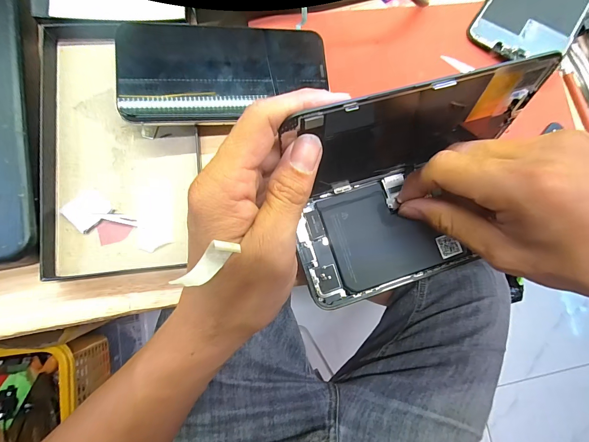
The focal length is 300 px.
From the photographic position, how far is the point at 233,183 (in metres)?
0.134

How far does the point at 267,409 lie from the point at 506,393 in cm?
97.8

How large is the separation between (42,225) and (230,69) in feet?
0.513

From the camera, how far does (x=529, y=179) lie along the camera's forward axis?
0.132 meters

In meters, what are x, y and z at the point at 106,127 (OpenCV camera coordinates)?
(-0.132, -0.066, 0.212)

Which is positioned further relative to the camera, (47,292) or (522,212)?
(47,292)

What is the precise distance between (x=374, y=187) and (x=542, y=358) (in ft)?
3.554

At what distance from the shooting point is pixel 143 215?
0.207 metres

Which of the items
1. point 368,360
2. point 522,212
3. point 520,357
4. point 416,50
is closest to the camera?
point 522,212

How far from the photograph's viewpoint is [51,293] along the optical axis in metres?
0.197

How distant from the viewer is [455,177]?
0.518ft

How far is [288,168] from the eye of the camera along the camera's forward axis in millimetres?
151

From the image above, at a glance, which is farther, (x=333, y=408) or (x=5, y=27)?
(x=333, y=408)

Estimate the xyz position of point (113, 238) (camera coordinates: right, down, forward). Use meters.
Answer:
(-0.122, 0.012, 0.204)

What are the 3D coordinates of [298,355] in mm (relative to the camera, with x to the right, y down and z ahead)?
(5, 170, 382)

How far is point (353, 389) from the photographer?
0.373 metres

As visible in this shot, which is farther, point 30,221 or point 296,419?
point 296,419

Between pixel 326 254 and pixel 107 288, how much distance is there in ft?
0.488

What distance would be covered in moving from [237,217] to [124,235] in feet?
0.367

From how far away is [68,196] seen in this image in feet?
0.666

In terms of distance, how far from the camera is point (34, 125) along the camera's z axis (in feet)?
0.633

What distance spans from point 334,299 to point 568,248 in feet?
0.408

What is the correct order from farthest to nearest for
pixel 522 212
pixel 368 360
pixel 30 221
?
pixel 368 360 > pixel 30 221 > pixel 522 212
